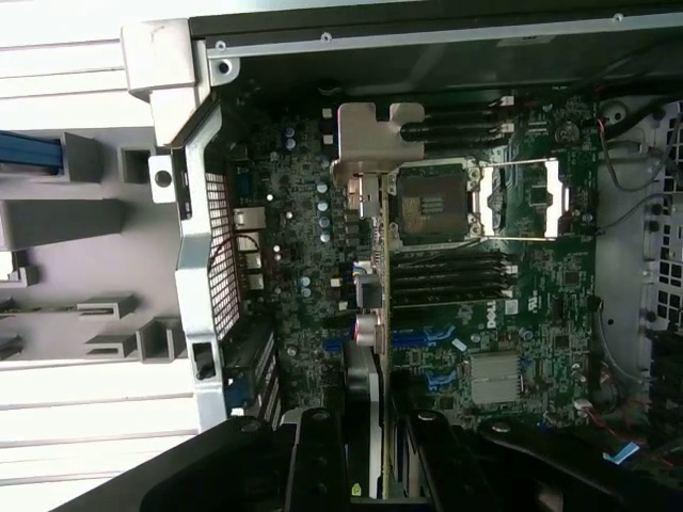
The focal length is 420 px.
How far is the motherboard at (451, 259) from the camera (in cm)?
36.4
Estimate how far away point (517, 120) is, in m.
0.346
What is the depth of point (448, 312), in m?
0.372
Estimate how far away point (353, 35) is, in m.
0.196
